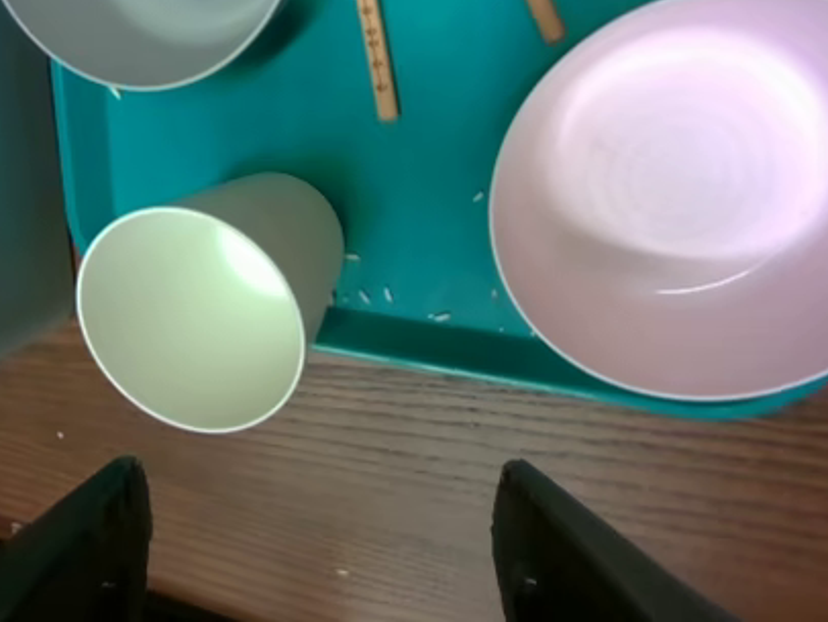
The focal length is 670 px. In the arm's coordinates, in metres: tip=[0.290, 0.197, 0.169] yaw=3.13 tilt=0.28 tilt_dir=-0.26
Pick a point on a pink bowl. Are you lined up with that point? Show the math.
Pink bowl: pixel (733, 184)
Where the gripper would land: (446, 190)
Error right in the image ~ 0.092 m
Error up in the image ~ 0.012 m
Image right, in the arm's axes = (cos(yaw), sin(yaw)) = (cos(3.13), sin(3.13)) = (-1.000, 0.012)
Image up, in the arm's axes = (-sin(yaw), cos(yaw)) = (-0.012, -1.000)
Move = error right * image right + error up * image up = 0.092 * (-1.000, 0.012) + 0.012 * (-0.012, -1.000) = (-0.092, -0.011) m
Target = tip + move = (0.290, 0.197) + (-0.092, -0.011) = (0.198, 0.186) m
Distance to move = sqrt((-0.092)**2 + (-0.011)**2) = 0.093 m
Lined up (within 0.02 m)? 0.093 >= 0.02, so no
